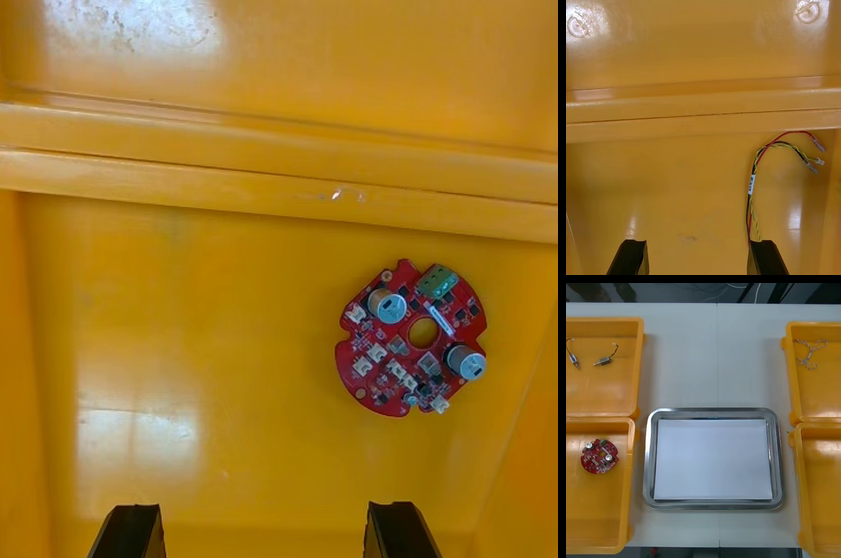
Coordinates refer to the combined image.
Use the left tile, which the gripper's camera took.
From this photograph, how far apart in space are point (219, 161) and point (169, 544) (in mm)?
274

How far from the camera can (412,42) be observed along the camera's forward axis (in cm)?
22.0

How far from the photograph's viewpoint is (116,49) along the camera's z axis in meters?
0.211

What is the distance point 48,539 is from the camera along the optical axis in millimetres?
295

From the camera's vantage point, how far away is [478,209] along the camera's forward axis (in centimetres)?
18.1

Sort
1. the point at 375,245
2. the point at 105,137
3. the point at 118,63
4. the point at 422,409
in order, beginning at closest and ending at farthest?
1. the point at 105,137
2. the point at 118,63
3. the point at 375,245
4. the point at 422,409

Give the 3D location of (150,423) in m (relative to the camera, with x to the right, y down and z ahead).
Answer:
(-0.080, 0.090, 0.276)

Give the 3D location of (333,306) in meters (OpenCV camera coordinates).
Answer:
(0.031, 0.016, 0.260)

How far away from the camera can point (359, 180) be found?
0.174 meters

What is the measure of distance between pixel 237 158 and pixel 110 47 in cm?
9.8

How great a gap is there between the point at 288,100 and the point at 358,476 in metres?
0.237

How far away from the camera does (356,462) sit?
29.7cm

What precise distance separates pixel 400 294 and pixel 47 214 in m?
0.191

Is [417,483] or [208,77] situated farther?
[417,483]

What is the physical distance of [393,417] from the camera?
0.288 metres

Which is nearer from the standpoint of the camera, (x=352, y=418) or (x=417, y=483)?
(x=352, y=418)

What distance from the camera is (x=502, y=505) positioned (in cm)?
30.0

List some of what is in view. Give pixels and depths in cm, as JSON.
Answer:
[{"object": "board", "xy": [409, 337], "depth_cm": 26.3}]
